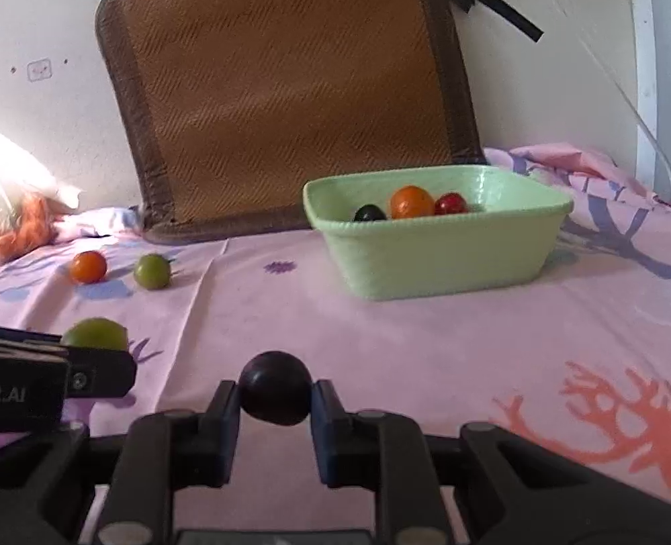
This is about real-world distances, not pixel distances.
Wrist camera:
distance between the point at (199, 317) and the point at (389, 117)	331 mm
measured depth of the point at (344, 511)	163 mm
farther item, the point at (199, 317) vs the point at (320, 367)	the point at (199, 317)
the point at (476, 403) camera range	210 mm
